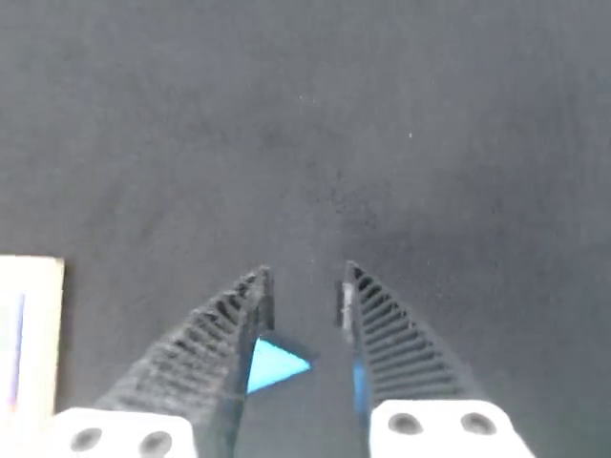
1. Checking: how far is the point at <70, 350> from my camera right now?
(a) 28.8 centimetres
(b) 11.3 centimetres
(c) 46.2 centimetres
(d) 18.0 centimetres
d
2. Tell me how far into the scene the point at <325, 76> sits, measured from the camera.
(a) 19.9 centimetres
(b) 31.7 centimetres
a
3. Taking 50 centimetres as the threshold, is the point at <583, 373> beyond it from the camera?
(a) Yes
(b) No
b
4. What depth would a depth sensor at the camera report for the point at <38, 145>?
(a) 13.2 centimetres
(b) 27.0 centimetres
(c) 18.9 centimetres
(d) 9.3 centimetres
c
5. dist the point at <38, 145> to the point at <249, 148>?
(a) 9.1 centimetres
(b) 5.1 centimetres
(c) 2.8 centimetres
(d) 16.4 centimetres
a
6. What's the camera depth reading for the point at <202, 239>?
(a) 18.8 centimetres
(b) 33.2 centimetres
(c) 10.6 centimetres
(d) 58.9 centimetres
a
